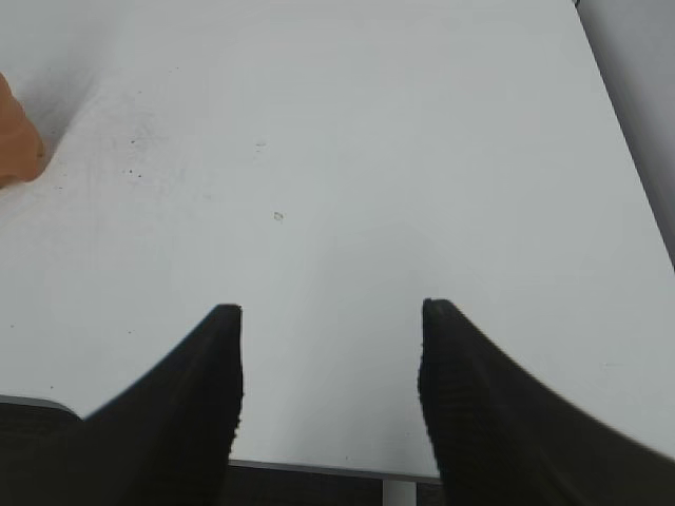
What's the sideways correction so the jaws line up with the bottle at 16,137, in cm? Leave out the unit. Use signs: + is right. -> -24.1
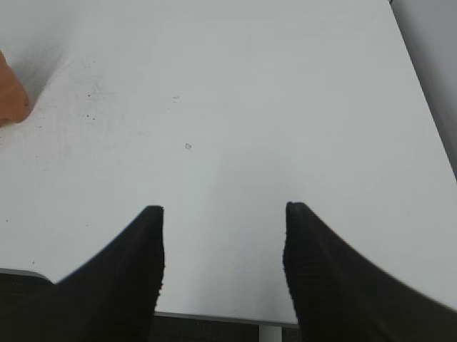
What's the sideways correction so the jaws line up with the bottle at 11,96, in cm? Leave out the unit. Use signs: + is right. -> -24.1
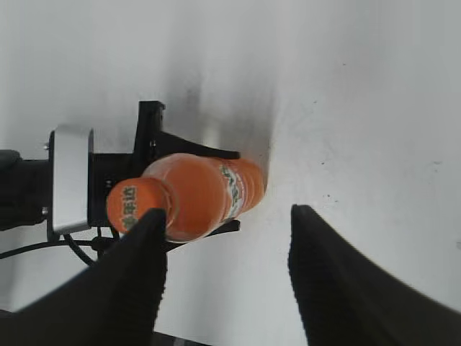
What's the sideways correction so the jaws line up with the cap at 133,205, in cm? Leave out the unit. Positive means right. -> -4.7
